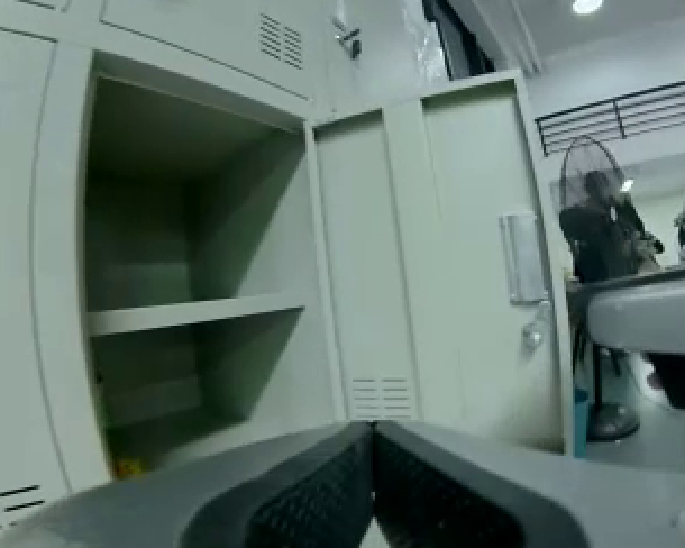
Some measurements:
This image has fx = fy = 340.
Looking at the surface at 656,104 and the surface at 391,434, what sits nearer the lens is the surface at 391,434.
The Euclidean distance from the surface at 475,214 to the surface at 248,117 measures two hundred sixty-nine millimetres.
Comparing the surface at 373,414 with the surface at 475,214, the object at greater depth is the surface at 373,414.
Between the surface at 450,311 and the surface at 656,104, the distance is five thousand nine hundred sixty-one millimetres.
